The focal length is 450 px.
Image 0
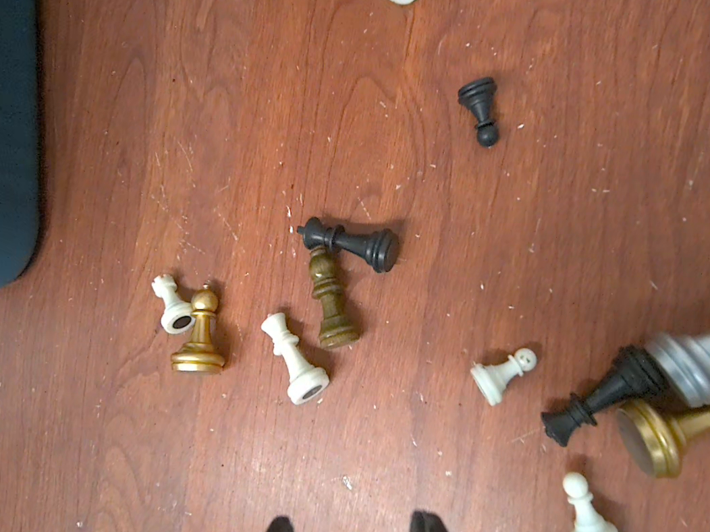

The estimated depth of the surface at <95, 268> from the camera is 266 millimetres.
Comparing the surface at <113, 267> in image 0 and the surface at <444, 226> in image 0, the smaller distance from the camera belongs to the surface at <444, 226> in image 0.
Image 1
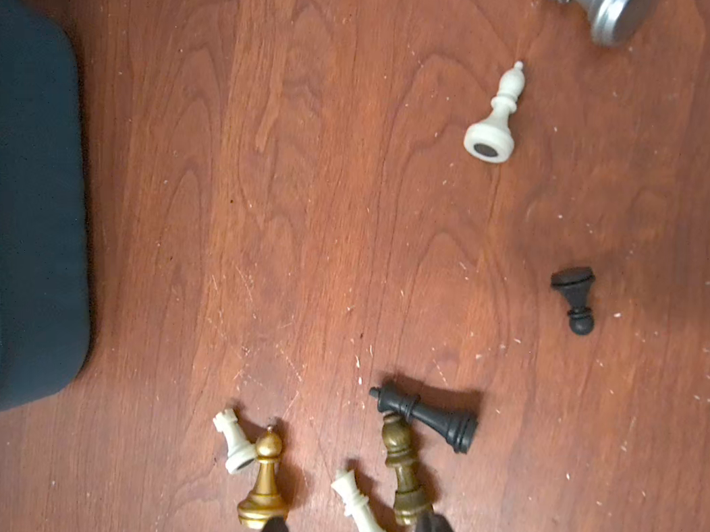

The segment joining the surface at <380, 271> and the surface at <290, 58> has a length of 111 millimetres.
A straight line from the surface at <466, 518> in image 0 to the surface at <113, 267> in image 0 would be 222 millimetres long.
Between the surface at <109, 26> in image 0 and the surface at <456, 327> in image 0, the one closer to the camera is the surface at <456, 327> in image 0.
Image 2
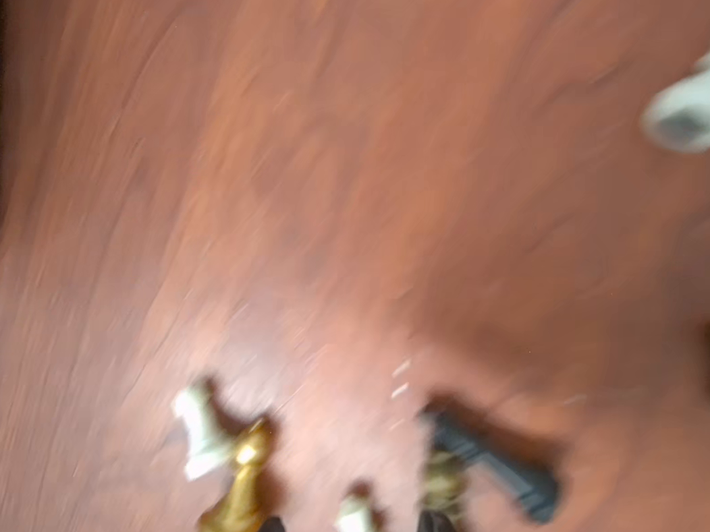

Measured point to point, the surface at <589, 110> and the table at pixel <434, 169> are 49 millimetres apart.
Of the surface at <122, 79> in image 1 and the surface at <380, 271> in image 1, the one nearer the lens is the surface at <380, 271> in image 1.
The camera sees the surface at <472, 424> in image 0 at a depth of 182 millimetres.
